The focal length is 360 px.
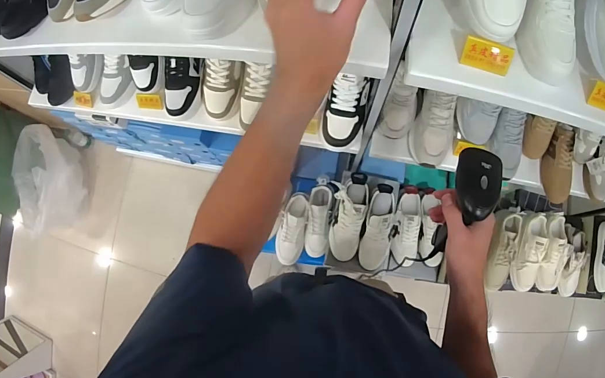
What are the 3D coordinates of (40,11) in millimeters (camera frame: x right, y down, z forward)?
(-489, -327, 469)

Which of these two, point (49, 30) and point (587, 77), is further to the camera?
point (49, 30)

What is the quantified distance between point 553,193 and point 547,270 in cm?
36.1

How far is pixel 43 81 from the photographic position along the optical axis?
2.857ft

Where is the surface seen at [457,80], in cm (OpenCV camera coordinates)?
(21.5, -14.7, 44.3)

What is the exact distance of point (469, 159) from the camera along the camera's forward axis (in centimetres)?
41.8

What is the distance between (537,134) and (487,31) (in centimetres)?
50.5

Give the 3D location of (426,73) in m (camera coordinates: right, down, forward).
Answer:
(0.169, -0.154, 0.445)

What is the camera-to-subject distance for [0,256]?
1.65m

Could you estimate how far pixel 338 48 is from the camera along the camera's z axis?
288 millimetres

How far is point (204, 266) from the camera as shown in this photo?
375mm

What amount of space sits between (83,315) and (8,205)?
0.72 metres

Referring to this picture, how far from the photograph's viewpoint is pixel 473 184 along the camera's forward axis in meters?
0.40

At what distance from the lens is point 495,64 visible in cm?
42.3

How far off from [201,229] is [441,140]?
597 mm

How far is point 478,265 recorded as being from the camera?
0.42 m

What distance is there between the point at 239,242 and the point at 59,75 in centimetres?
88.2

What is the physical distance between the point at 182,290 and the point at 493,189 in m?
0.38

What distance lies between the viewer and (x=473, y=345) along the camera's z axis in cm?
41.5
